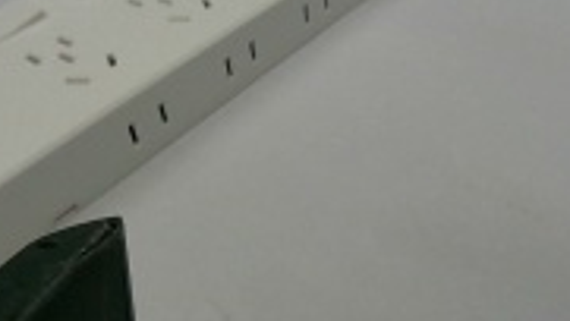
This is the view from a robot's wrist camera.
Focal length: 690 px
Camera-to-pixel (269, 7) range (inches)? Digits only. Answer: 9.9
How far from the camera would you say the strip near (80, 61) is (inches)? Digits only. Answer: 9.1
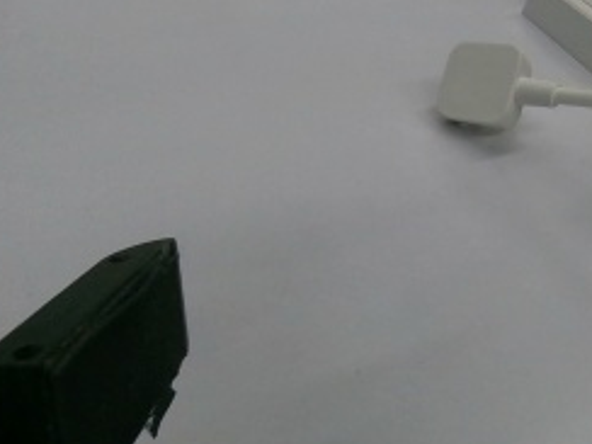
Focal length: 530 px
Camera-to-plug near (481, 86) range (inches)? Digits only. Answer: 9.1
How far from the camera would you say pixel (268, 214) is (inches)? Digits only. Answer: 8.3
